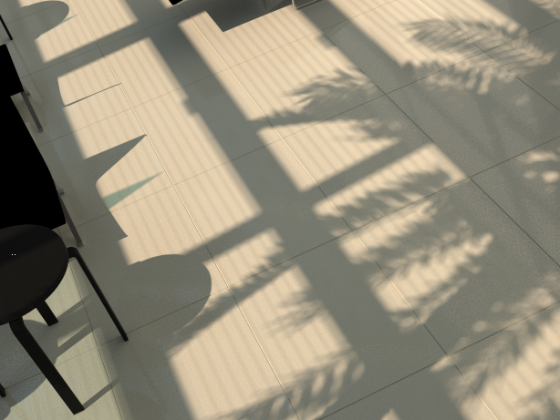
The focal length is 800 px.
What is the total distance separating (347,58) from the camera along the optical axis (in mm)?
6257

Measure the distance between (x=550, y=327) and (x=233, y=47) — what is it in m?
3.81

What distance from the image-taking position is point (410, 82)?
5842 mm

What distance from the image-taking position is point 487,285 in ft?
14.0

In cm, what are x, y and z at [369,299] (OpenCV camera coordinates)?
(50, 50, 438)

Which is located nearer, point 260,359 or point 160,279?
point 260,359

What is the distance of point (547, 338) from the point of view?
12.9 ft

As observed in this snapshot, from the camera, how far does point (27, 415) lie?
4295mm

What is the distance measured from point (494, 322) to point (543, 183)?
1.12 metres

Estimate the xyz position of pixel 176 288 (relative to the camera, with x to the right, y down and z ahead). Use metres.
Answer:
(-0.62, 0.47, 4.78)

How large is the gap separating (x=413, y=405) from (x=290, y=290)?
1.09 meters

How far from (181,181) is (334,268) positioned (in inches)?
57.6

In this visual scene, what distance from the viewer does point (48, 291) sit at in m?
3.86

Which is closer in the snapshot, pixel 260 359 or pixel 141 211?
pixel 260 359

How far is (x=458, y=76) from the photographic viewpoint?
577 cm

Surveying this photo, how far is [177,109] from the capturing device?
6.24 meters

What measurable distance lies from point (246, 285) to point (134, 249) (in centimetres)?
89

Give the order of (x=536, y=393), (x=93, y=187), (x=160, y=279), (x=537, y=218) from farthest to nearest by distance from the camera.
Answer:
(x=93, y=187) → (x=160, y=279) → (x=537, y=218) → (x=536, y=393)

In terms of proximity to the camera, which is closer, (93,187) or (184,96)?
(93,187)

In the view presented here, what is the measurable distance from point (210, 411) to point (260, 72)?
3.15 m

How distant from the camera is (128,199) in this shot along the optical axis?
5541mm

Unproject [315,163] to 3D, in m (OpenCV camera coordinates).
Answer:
(0.24, -0.30, 5.39)

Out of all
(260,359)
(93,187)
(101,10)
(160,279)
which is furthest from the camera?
(101,10)
